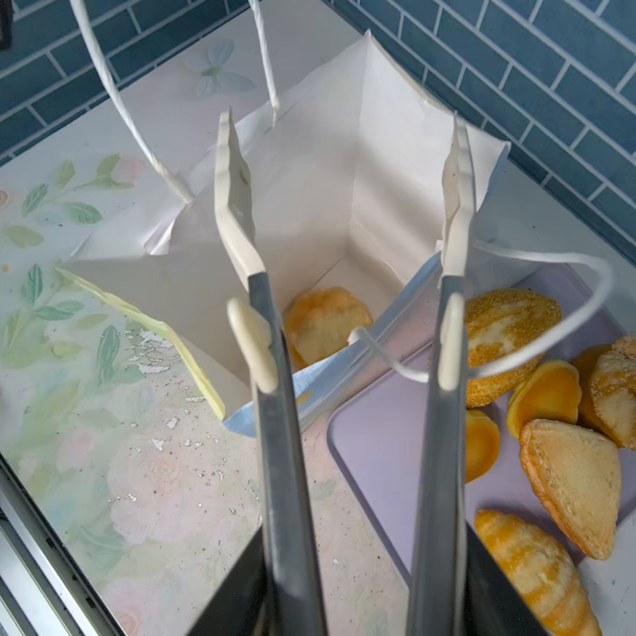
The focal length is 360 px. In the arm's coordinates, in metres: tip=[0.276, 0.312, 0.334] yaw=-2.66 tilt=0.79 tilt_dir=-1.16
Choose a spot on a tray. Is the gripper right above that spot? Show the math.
Tray: at (375, 427)
Where the gripper would land: (335, 480)
Gap right in the picture ≈ 0.046 m
Gap up in the picture ≈ 0.053 m
Picture right, in the arm's axes = (cos(yaw), sin(yaw)) = (cos(-2.66), sin(-2.66)) = (-0.886, -0.463)
Picture up, in the arm's axes = (-sin(yaw), cos(yaw)) = (0.463, -0.886)
Move = gap right × picture right + gap up × picture up = 0.046 × (-0.886, -0.463) + 0.053 × (0.463, -0.886) = (-0.016, -0.068) m
New position = tip + move = (0.276, 0.312) + (-0.016, -0.068) = (0.260, 0.244) m
Distance to move = √((-0.016)² + (-0.068)²) = 0.070 m
Lined up (within 0.02 m)? 0.070 ≥ 0.02, so no
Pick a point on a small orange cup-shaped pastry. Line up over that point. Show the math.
Small orange cup-shaped pastry: at (548, 396)
Where the gripper would land: (335, 480)
Gap right in the picture ≈ 0.226 m
Gap up in the picture ≈ 0.079 m
Picture right, in the arm's axes = (cos(yaw), sin(yaw)) = (cos(-2.66), sin(-2.66)) = (-0.886, -0.463)
Picture up, in the arm's axes = (-sin(yaw), cos(yaw)) = (0.463, -0.886)
Move = gap right × picture right + gap up × picture up = 0.226 × (-0.886, -0.463) + 0.079 × (0.463, -0.886) = (-0.164, -0.175) m
New position = tip + move = (0.276, 0.312) + (-0.164, -0.175) = (0.112, 0.137) m
Distance to move = √((-0.164)² + (-0.175)²) = 0.240 m
Lined up already (within 0.02 m)? 0.240 ≥ 0.02, so no
